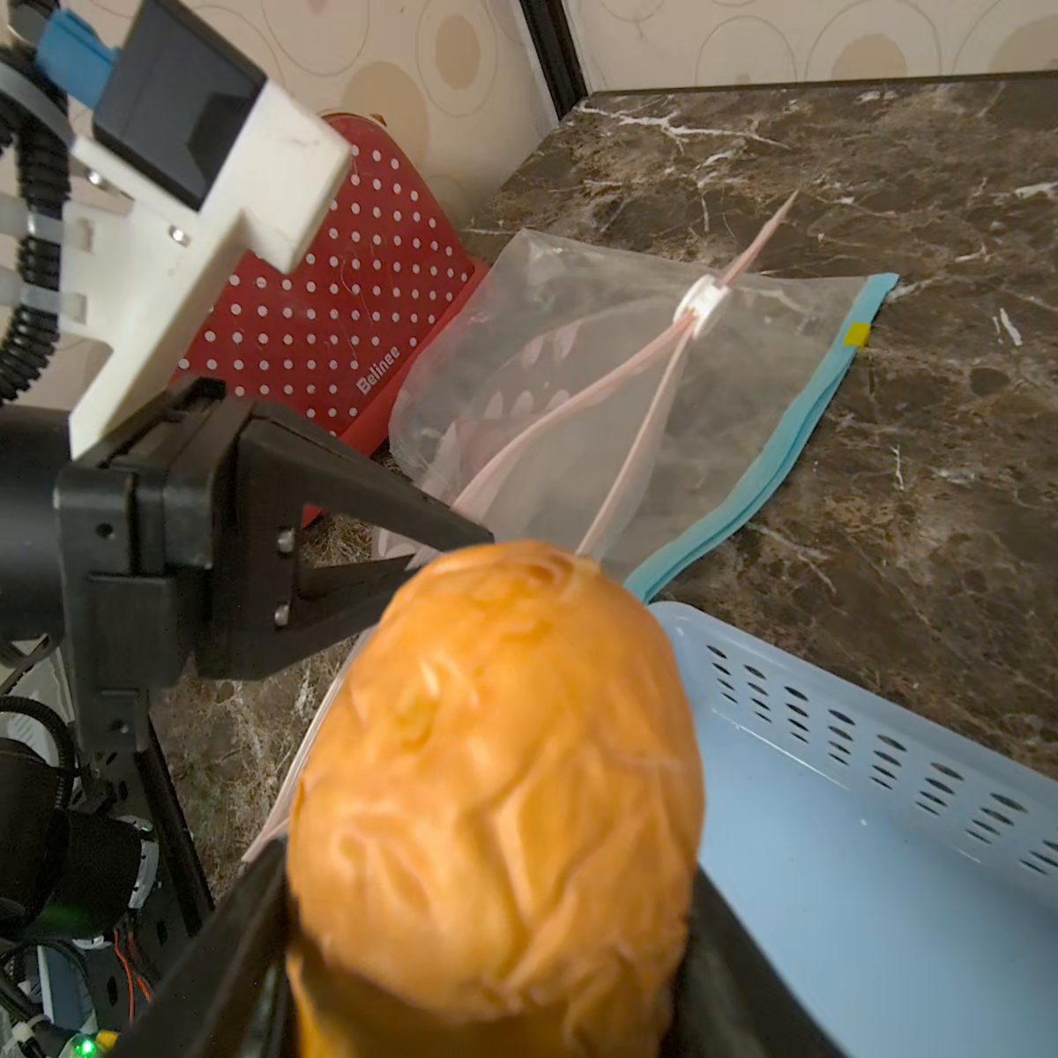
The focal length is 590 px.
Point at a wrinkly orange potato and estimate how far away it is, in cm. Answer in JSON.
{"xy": [495, 779], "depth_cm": 6.6}
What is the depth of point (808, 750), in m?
0.242
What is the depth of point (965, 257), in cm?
33.9
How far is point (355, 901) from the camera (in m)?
0.067
